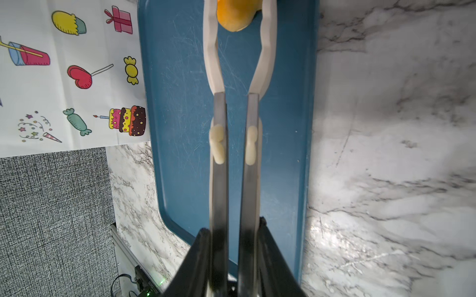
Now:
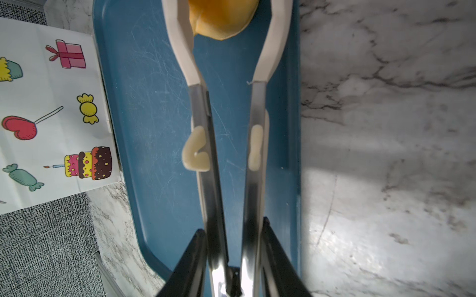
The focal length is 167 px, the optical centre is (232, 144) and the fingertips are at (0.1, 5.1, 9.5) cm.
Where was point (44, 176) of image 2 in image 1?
[93, 124]
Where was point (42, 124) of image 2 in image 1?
[96, 77]
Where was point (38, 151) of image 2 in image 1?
[91, 100]
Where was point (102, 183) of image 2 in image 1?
[136, 139]
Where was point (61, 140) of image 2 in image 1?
[108, 94]
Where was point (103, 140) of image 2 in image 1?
[140, 101]
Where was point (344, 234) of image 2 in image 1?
[361, 150]
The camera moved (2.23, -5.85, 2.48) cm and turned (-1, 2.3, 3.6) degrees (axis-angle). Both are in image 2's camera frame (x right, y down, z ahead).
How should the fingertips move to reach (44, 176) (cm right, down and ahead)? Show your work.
Match in image 1: (93, 124)
Lens distortion: small
Corrected for the turn = (93, 124) rotated by (1, -2.3, -3.6) degrees = (80, 130)
Parallax in y = 130 - 176 = -46 px
Pixels from centre = 130 - 144 = -14 px
Depth = (focal length * move down - pixels from centre * move ahead) / parallax = (167 * (-5.85) - (-14) * 2.48) / (-46) = (-976.95 - (-34.72)) / (-46) = -942.23 / (-46) = 20.5 cm
Right of the camera = (x - centre x) * depth / focal length = (44 - 232) * 20.5 / 167 = -23.1 cm
Down from the camera = (y - centre y) * depth / focal length = (176 - 144) * 20.5 / 167 = 3.9 cm
From the fingertips = (right, down, depth) - fingertips = (-23.1, 3.9, 20.5) - (0.1, 5.1, 9.5) = (-23.2, -1.2, 11.0) cm
Between the fingers? no
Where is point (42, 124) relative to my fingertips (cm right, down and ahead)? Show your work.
Match in image 1: (96, 77)
Lens distortion: small, but non-square pixels can throw off triangulation
Depth: about 20.1 cm
Right of the camera: about -22.9 cm
Down from the camera: about -2.2 cm
From the fingertips = (right, down, depth) - fingertips = (-22.9, -2.2, 20.1) - (0.1, 5.1, 9.5) = (-23.0, -7.3, 10.6) cm
Between the fingers? no
